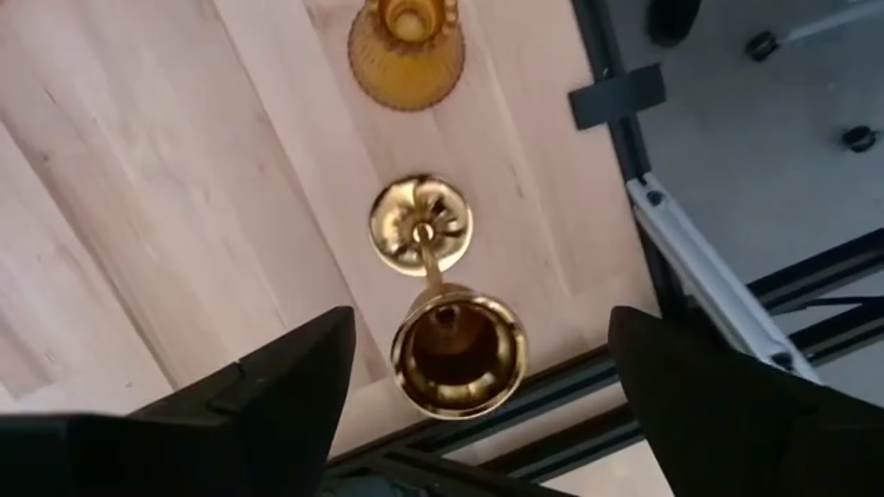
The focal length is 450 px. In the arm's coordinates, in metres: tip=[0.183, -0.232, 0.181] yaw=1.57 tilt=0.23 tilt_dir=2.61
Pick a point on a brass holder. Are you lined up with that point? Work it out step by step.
Brass holder: pixel (459, 356)
Where the gripper would land: (482, 324)
Offset right in the picture ≈ -0.006 m
Offset up in the picture ≈ -0.010 m
Picture right, in the arm's axes = (cos(yaw), sin(yaw)) = (cos(1.57), sin(1.57)) = (0.001, 1.000)
Picture up, in the arm's axes = (-sin(yaw), cos(yaw)) = (-1.000, 0.001)
Move = offset right · picture right + offset up · picture up = -0.006 · (0.001, 1.000) + (-0.010) · (-1.000, 0.001) = (0.010, -0.006) m
Target = tip + move = (0.183, -0.232) + (0.010, -0.006) = (0.193, -0.238) m
Length of the move = √(0.010² + (-0.006)²) = 0.012 m
Lined up (within 0.02 m)? 0.012 < 0.02, so yes
